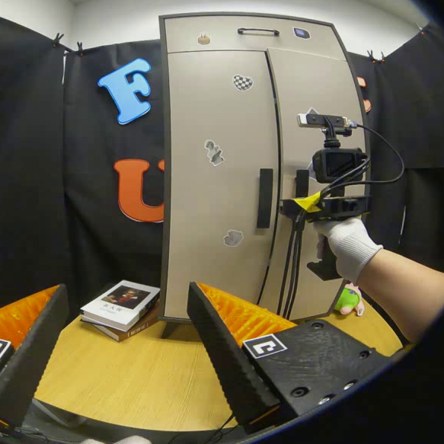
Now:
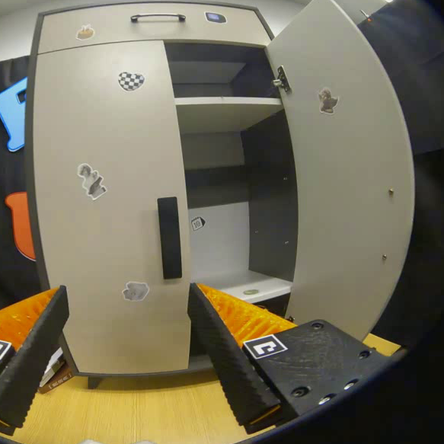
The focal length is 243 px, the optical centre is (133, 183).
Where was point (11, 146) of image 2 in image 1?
[121, 120]
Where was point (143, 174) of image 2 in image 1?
[250, 151]
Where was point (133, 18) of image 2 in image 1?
[239, 30]
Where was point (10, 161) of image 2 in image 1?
[120, 133]
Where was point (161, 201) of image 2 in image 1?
[262, 171]
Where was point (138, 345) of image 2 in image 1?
[223, 286]
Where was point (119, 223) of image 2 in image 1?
[230, 185]
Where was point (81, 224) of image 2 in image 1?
[203, 184]
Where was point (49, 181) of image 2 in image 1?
[183, 152]
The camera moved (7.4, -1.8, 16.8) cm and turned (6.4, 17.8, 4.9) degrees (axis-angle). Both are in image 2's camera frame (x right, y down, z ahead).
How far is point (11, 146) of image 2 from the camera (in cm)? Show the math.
In image 1: (121, 120)
Lens distortion: too large to triangulate
Depth by eye ~ 82.8 cm
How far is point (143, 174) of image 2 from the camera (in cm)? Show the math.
In image 1: (250, 151)
Lens distortion: too large to triangulate
Depth by eye ~ 38.4 cm
